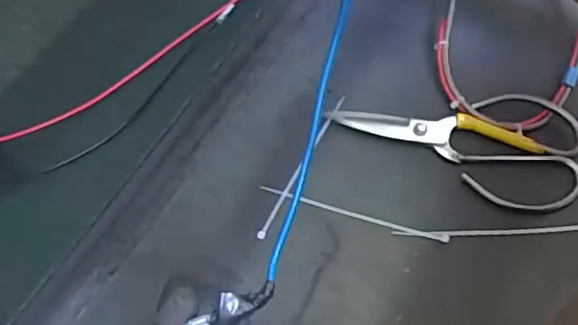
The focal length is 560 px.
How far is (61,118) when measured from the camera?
50.7 centimetres

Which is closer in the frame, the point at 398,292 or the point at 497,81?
the point at 398,292

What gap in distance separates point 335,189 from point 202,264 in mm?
117

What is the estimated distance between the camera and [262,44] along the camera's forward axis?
0.529 meters

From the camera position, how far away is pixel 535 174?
437 millimetres

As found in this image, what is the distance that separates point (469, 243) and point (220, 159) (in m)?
0.208

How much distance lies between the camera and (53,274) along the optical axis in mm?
427

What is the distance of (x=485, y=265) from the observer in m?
0.408

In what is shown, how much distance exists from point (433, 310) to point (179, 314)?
7.32 inches

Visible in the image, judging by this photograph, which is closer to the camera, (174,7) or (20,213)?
(20,213)

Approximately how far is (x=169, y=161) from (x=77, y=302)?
131mm

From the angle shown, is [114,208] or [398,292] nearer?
[398,292]

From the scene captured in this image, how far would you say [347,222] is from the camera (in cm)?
43.2

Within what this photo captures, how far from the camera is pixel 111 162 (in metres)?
0.479

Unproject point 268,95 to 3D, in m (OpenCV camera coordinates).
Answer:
(-0.018, -0.059, 0.500)

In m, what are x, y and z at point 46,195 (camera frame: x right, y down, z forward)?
(-0.202, 0.027, 0.470)

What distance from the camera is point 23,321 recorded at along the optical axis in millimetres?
408

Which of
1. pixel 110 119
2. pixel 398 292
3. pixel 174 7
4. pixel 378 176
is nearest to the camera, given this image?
pixel 398 292

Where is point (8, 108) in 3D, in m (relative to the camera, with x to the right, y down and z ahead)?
(-0.267, -0.052, 0.537)

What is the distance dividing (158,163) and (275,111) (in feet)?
0.361

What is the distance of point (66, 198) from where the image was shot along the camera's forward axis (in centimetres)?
46.5

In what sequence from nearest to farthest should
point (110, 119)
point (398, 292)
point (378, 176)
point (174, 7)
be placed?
point (398, 292), point (378, 176), point (110, 119), point (174, 7)
